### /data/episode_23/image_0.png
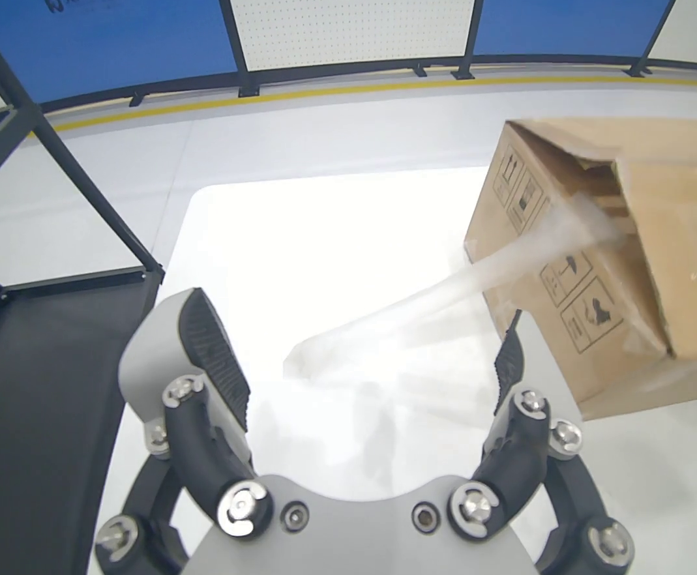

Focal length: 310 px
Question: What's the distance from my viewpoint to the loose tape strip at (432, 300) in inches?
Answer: 10 inches

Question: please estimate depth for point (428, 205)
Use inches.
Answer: 18 inches

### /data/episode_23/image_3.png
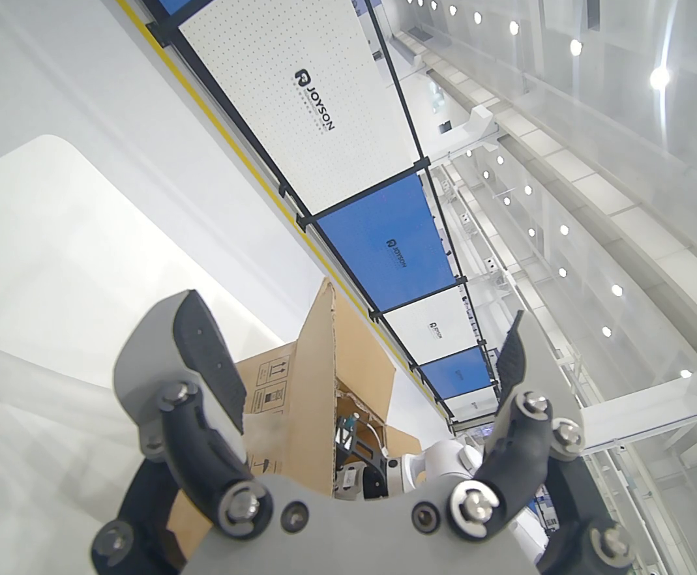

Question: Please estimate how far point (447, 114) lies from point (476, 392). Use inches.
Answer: 316 inches

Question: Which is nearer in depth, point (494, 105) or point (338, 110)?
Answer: Point (338, 110)

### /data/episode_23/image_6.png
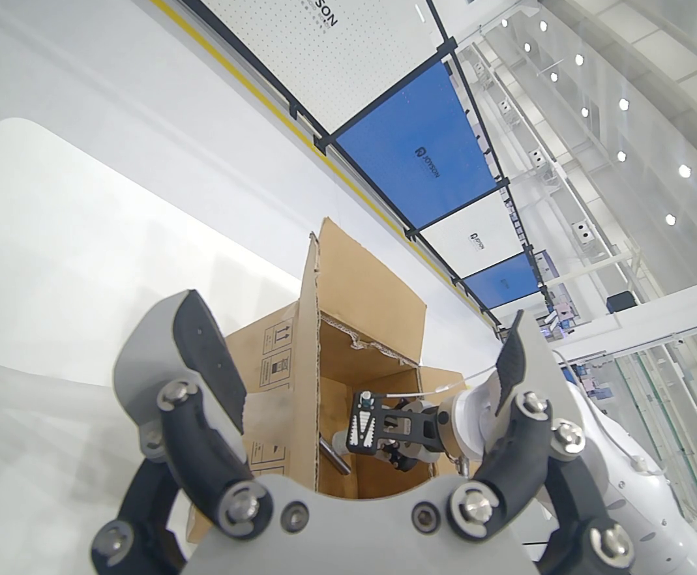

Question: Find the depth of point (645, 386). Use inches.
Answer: 247 inches

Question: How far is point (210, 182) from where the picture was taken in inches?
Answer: 55 inches

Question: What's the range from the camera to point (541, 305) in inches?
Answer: 204 inches

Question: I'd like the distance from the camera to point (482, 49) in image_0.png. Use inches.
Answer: 79 inches

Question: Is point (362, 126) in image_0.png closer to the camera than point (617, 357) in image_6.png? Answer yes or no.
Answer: Yes

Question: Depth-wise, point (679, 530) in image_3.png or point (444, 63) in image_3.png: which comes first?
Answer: Point (679, 530) in image_3.png

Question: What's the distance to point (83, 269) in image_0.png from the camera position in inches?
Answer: 47 inches

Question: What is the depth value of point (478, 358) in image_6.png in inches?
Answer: 152 inches

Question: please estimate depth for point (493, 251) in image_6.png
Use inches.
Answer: 147 inches

